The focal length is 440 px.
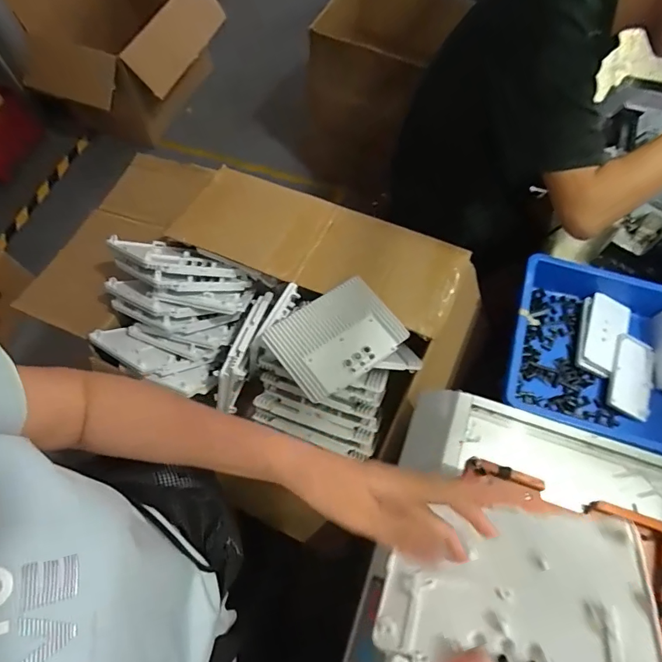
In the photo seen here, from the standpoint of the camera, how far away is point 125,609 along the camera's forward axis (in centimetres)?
26.2

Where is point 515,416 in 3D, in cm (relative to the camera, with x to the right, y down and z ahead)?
(23.7, 11.0, 55.7)

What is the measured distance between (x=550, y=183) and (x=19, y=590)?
0.78 meters

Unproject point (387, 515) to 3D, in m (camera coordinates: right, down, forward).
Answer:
(0.042, 0.136, 0.321)

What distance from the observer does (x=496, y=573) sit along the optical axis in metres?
0.35

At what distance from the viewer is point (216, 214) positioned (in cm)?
83.9

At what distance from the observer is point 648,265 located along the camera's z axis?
771 millimetres

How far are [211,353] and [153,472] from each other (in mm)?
292

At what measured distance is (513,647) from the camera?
303mm

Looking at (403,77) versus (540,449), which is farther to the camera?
(403,77)

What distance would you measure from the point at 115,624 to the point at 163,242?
2.057 ft

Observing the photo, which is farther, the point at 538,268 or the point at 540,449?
the point at 538,268

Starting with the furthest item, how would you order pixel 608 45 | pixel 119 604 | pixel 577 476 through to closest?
pixel 608 45, pixel 577 476, pixel 119 604

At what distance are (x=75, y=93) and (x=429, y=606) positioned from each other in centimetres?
212.7

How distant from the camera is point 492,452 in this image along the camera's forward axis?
0.54 m

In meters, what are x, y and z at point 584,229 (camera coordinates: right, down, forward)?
(0.417, -0.166, 0.722)

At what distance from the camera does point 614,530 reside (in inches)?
13.51

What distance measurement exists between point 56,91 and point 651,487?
2.19 meters

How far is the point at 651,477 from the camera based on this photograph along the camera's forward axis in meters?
0.53

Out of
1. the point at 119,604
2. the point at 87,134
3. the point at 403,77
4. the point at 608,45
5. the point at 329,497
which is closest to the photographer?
the point at 119,604

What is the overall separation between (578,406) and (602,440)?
165 millimetres

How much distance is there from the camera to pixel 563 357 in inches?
29.25

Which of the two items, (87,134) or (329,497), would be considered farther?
(87,134)
